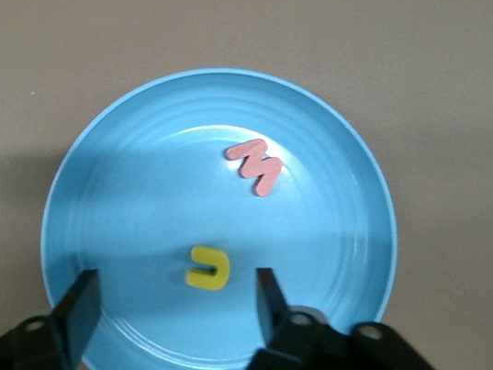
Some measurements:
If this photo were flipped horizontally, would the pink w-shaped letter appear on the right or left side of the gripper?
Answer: Left
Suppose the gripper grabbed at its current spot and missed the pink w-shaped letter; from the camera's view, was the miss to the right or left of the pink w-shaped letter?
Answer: Left
